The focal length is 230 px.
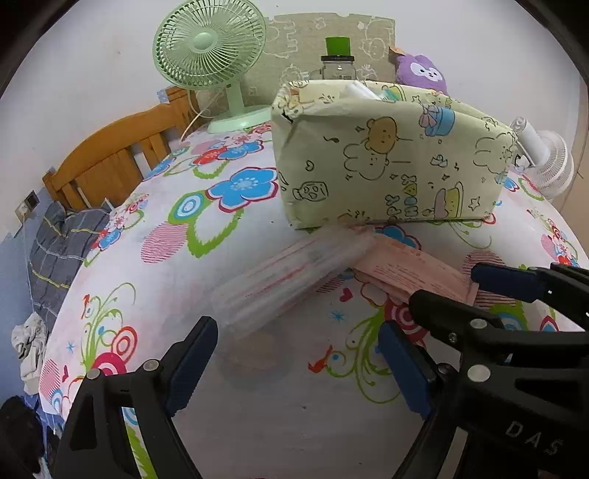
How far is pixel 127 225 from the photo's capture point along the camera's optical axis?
0.23 meters

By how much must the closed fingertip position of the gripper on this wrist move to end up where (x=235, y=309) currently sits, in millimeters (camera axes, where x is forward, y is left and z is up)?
(6, 38, 2)

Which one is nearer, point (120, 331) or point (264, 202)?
point (120, 331)

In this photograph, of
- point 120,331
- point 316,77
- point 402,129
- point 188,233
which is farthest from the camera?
point 316,77

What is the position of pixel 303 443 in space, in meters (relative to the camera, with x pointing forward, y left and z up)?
(0.084, -0.003, -0.091)

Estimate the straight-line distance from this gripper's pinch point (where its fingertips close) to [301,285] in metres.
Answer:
0.02

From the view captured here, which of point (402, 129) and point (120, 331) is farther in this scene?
point (120, 331)

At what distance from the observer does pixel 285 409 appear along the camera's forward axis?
0.10 meters

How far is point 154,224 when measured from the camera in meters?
0.22

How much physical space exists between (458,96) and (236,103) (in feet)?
2.16

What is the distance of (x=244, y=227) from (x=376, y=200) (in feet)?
0.36

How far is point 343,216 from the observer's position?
6.47 inches

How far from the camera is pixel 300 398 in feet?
0.33

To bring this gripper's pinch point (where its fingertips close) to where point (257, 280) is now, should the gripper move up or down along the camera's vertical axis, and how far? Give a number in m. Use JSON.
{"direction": "up", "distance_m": 0.020}

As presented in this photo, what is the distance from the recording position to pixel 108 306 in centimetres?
14.9

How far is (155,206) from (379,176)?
0.853 ft

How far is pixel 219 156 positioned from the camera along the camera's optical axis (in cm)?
31.7

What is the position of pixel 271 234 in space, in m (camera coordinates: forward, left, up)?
(0.182, 0.020, 0.019)

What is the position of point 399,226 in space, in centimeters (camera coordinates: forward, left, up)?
(17.2, -8.5, 2.6)

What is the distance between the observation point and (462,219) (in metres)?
0.17

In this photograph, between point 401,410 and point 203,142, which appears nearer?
point 401,410

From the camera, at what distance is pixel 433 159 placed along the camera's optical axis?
4.84 inches

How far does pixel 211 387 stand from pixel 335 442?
0.242ft

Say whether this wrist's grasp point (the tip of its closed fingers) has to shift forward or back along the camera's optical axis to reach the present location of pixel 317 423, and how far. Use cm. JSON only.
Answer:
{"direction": "back", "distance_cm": 4.0}

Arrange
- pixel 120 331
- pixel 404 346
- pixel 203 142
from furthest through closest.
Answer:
pixel 203 142, pixel 120 331, pixel 404 346

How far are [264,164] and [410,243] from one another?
204mm

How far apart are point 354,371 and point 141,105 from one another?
81.9cm
